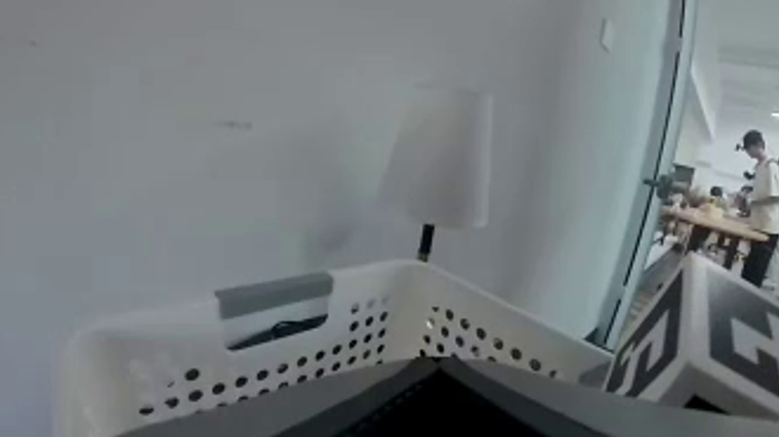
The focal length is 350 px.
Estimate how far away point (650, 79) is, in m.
1.465
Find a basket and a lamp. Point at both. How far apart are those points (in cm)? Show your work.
Basket: at (135, 369), depth ≈ 14.8 cm
Lamp: at (440, 161), depth ≈ 45.2 cm
Difference in the image plane ≈ 21.4 cm
Depth difference = 45.2 - 14.8 = 30.4 cm
Straight-line distance = sqrt(difference in the image plane^2 + depth difference^2) = sqrt(21.4^2 + 30.4^2) = 37.2 cm
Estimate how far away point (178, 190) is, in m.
0.357
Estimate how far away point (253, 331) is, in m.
0.211
